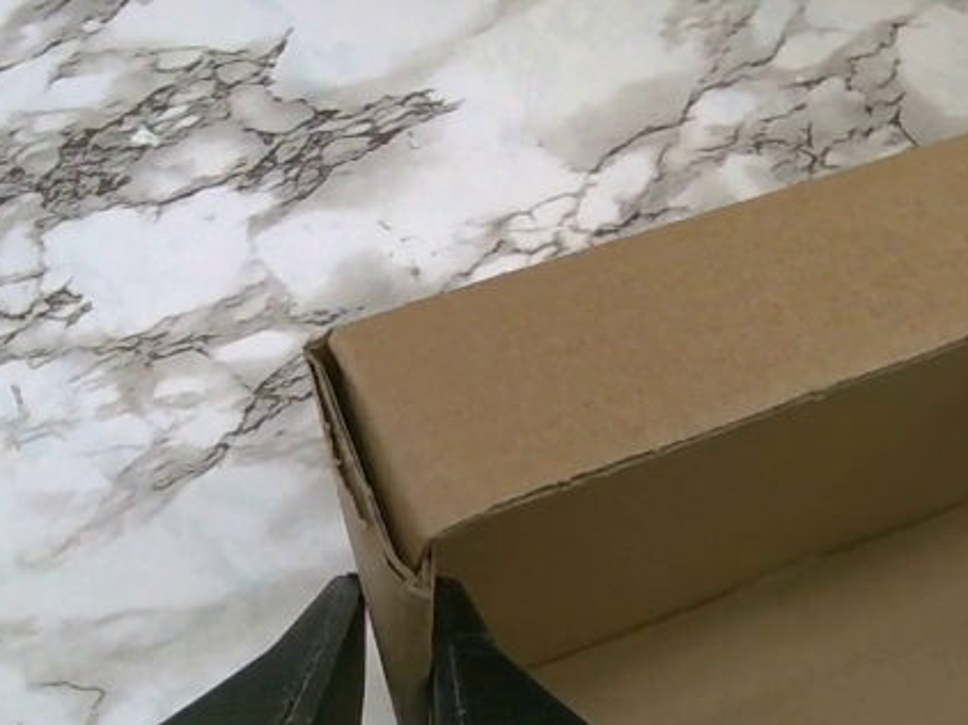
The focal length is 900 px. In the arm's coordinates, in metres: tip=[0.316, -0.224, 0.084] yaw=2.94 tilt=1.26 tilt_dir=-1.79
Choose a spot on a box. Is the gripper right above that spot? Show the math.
Box: pixel (787, 471)
Going straight down, the gripper lands at: (396, 601)
Gap right in the picture ~ 0.070 m
Gap up in the picture ~ 0.024 m
Picture right, in the arm's axes = (cos(yaw), sin(yaw)) = (cos(2.94), sin(2.94)) = (-0.980, 0.200)
Picture up, in the arm's axes = (-sin(yaw), cos(yaw)) = (-0.200, -0.980)
Move = gap right * picture right + gap up * picture up = 0.070 * (-0.980, 0.200) + 0.024 * (-0.200, -0.980) = (-0.073, -0.010) m
New position = tip + move = (0.316, -0.224) + (-0.073, -0.010) = (0.243, -0.234) m
Distance to move = sqrt((-0.073)**2 + (-0.010)**2) = 0.074 m
Lined up (within 0.02 m)? 0.074 >= 0.02, so no
